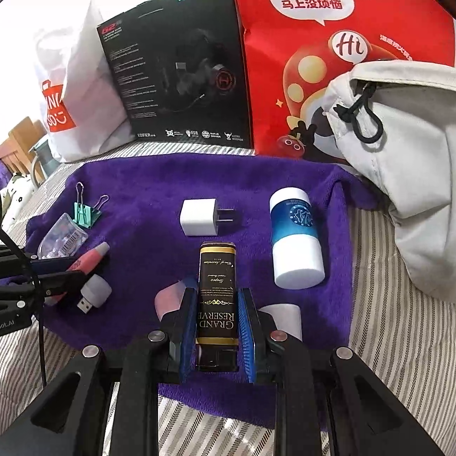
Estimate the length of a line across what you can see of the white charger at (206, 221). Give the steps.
True size: about 3.2 cm
Edges: (205, 198), (207, 235)
Size in the image = sqrt((207 - 205)^2 + (235 - 198)^2) = 37 px
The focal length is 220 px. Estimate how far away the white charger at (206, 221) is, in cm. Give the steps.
Depth = focal length * true size / size in the image = 220 * 3.2 / 37 = 19.0 cm
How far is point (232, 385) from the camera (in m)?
0.118
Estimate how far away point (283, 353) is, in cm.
6.8
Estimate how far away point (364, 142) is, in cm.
10.8
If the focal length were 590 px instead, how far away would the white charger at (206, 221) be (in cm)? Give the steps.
Depth = focal length * true size / size in the image = 590 * 3.2 / 37 = 51.0 cm
